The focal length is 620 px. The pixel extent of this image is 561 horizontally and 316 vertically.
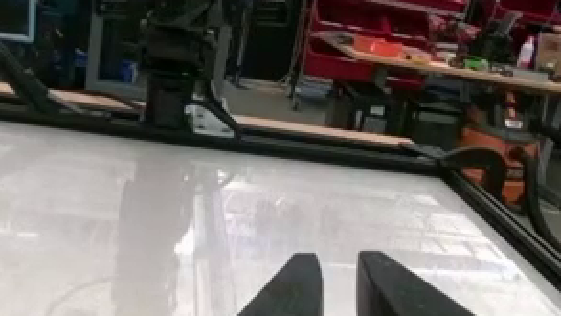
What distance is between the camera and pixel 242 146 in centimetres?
75.3

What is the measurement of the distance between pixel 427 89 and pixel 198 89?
2.65 metres

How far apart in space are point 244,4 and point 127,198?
212 millimetres

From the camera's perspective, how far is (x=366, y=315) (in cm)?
9.5

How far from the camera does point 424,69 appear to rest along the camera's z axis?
2935 millimetres

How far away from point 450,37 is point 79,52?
1.92 meters

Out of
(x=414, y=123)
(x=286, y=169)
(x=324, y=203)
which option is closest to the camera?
(x=324, y=203)

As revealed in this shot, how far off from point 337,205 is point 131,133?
258mm

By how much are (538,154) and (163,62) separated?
9.540ft

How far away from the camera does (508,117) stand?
312.8 centimetres

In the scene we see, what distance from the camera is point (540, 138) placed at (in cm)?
330.5

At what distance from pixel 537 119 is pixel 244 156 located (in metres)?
2.83

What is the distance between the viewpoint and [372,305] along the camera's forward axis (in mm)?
92

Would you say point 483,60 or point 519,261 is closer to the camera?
point 519,261

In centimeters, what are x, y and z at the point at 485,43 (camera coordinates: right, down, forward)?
(109.2, -61.1, 333.2)

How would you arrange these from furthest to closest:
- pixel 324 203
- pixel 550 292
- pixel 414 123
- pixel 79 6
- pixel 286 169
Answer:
pixel 414 123 > pixel 79 6 > pixel 286 169 > pixel 324 203 > pixel 550 292

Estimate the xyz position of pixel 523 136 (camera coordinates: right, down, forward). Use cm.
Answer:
(121.2, -10.3, 310.6)

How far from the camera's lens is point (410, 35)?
3.52 m

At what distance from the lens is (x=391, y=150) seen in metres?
0.84

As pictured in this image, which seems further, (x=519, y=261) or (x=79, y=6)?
(x=79, y=6)

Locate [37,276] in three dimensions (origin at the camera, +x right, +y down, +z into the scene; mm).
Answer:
(-166, 81, 418)

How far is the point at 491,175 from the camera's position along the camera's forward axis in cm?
80.7

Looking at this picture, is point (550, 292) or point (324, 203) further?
point (324, 203)
